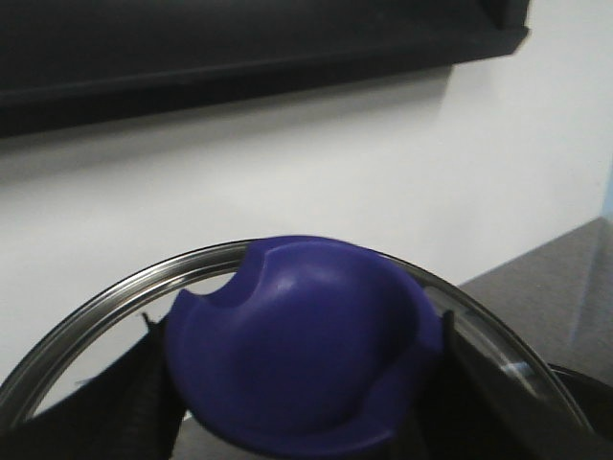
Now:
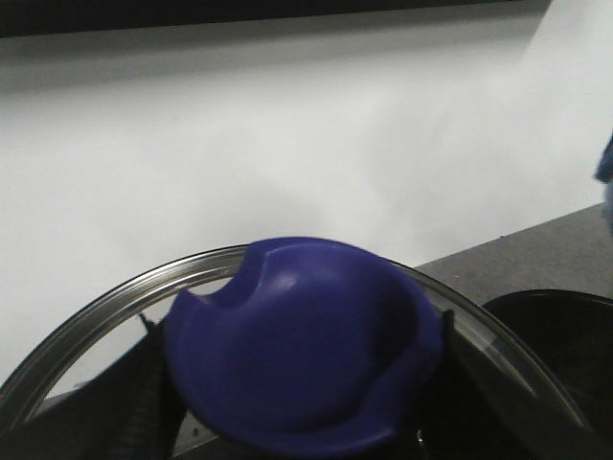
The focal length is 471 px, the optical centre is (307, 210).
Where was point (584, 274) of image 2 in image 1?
[529, 321]
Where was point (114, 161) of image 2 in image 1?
[19, 263]
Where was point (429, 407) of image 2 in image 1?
on the gripper
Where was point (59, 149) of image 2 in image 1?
out of view
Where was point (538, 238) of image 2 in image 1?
[482, 285]
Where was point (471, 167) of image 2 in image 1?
[407, 224]
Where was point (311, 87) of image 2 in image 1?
[232, 166]
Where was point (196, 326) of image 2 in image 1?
on the gripper
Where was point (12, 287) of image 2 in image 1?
out of view
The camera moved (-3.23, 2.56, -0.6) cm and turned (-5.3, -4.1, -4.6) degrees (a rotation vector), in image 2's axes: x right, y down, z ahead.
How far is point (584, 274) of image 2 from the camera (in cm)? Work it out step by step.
In image 1: (529, 321)
Lens distortion: small
Without the rotation = (529, 321) rotated by (5.3, 4.1, 4.6) degrees = (559, 298)
Parallax in x = 559 - 584 = -25 px
Pixels from centre = 559 - 307 = 252 px
Depth = (focal length × move right - pixels from centre × move ahead) / parallax = (471 × (-3.23) - 252 × (-0.6)) / (-25) = (-1521.33 - (-151.2)) / (-25) = -1370.13 / (-25) = 54.8 cm
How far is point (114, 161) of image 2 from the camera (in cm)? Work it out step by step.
In image 1: (19, 263)
Lens distortion: small
Without the rotation = (19, 263) rotated by (5.3, 4.1, 4.6) degrees = (63, 197)
Parallax in x = 63 - 114 = -51 px
Pixels from centre = 63 - 307 = -244 px
Depth = (focal length × move right - pixels from centre × move ahead) / parallax = (471 × (-3.23) - (-244) × (-0.6)) / (-51) = (-1521.33 - 146.4) / (-51) = -1667.73 / (-51) = 32.7 cm
